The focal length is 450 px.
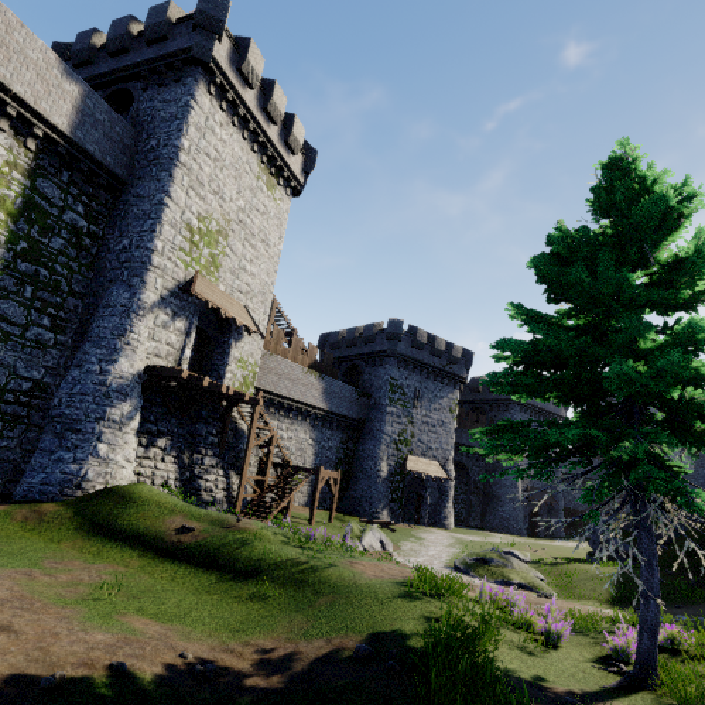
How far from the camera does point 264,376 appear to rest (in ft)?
98.0

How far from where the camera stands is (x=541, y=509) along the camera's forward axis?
53333 mm

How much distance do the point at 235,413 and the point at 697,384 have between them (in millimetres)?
20117

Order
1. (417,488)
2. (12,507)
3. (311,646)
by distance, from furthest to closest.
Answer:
(417,488)
(12,507)
(311,646)

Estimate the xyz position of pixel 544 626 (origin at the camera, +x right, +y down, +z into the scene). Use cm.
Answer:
(422, 610, 1025)

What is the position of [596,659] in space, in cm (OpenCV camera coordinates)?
(506, 643, 973)

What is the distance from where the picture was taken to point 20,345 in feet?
52.7

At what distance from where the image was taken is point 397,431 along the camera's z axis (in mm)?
39605

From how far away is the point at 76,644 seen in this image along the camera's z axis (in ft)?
21.2

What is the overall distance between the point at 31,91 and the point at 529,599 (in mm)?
25516

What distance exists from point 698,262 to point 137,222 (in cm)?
1890

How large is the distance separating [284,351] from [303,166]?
12430 mm

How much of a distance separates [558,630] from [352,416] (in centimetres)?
2839

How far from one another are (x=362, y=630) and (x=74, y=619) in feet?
17.2

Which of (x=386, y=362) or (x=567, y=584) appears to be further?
(x=386, y=362)

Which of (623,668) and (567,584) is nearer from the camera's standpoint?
(623,668)

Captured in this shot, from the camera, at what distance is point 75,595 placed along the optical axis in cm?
899

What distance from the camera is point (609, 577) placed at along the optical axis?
21078 mm

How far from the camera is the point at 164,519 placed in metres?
14.4

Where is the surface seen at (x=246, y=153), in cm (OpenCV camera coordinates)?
(-580, -1068, 2423)

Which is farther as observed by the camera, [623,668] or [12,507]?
[12,507]

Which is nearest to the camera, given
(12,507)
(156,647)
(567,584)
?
(156,647)

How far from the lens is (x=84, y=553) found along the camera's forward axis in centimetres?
1226
